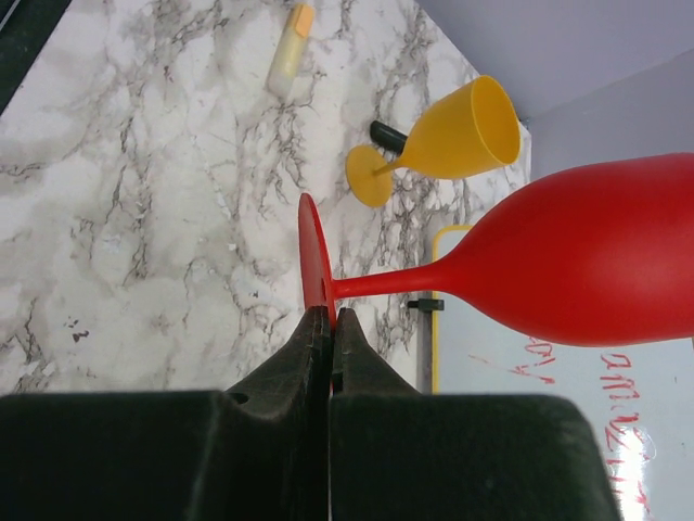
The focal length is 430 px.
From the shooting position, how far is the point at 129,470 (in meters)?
0.03

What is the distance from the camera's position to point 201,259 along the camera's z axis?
1.142 feet

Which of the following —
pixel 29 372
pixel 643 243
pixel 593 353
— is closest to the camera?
pixel 643 243

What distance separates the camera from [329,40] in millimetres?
494

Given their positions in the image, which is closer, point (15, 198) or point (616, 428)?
point (15, 198)

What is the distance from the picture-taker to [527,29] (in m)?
0.70

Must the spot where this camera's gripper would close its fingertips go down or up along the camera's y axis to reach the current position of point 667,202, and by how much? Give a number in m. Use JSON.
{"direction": "up", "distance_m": 0.041}

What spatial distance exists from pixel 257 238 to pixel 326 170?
120 mm

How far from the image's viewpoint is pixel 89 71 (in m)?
0.31

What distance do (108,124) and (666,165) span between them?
345mm

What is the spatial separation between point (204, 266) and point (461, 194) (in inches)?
16.41

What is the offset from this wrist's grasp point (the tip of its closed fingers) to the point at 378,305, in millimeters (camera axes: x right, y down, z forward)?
(38, 28, 330)

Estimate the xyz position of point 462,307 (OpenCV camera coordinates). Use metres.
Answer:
(0.132, 0.052, 0.499)

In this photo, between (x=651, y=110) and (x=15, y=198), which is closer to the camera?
(x=15, y=198)

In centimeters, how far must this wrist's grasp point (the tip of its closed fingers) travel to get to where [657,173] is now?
12.9

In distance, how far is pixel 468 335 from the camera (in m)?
0.49

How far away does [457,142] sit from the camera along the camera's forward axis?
1.218ft

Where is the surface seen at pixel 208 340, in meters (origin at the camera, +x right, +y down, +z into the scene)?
(-0.114, 0.062, 0.342)

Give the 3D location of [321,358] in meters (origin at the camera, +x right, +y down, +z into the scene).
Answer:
(-0.007, 0.023, 0.102)

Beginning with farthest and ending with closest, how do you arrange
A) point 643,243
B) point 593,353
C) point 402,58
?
point 402,58, point 593,353, point 643,243

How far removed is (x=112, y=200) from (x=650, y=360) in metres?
0.54

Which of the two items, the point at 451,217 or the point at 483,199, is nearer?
the point at 451,217

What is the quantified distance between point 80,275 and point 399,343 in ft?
1.07

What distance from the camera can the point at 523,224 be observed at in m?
0.16

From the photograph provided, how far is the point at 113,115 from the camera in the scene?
318 mm

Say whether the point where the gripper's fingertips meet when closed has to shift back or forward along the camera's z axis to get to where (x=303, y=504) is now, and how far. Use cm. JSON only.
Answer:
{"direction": "back", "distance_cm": 8.0}

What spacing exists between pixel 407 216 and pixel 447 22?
39.5 cm
